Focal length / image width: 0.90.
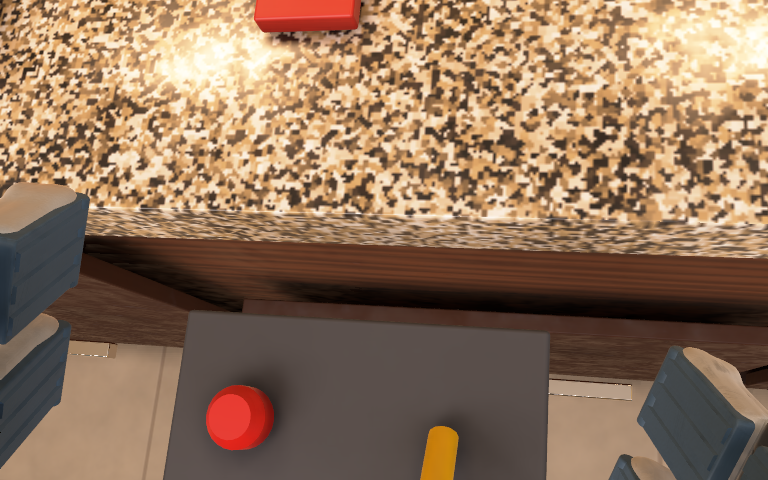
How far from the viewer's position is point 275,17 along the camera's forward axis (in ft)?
1.201

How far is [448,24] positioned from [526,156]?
8.4 centimetres

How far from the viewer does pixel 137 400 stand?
1324 millimetres

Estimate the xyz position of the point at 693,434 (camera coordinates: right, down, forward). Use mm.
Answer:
(58, 36, 129)

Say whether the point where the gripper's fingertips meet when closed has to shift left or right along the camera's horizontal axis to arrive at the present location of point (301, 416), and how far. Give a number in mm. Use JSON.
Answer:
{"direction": "left", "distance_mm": 30}

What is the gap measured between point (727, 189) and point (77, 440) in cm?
132.1

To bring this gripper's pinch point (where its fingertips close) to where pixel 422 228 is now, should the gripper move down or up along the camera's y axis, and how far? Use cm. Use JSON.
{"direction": "up", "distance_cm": 3.4}

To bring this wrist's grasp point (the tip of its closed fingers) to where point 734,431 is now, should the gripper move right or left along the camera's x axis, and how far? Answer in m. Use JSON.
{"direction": "right", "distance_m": 0.065}

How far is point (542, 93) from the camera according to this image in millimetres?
340

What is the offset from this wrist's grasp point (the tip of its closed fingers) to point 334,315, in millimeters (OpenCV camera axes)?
(-47, 50, 570)

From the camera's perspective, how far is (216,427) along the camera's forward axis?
27.9cm

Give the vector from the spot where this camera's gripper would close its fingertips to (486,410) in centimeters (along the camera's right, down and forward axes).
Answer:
(4.6, 4.0, 13.1)

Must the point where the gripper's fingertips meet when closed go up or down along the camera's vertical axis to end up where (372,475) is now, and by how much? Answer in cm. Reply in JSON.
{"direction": "down", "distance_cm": 6.7}

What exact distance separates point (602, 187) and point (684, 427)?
20.4cm

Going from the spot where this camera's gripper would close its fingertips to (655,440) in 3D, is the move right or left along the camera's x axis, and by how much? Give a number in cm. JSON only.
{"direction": "right", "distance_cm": 6.0}

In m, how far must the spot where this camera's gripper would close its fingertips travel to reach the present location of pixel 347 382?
0.149

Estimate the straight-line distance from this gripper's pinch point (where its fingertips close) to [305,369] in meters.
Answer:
0.155

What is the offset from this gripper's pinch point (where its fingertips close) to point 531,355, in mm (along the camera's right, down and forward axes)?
(64, 19, 133)

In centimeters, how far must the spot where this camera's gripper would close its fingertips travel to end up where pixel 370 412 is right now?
14.6

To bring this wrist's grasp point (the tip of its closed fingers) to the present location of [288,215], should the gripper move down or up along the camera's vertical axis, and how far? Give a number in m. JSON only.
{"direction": "up", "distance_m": 0.040}
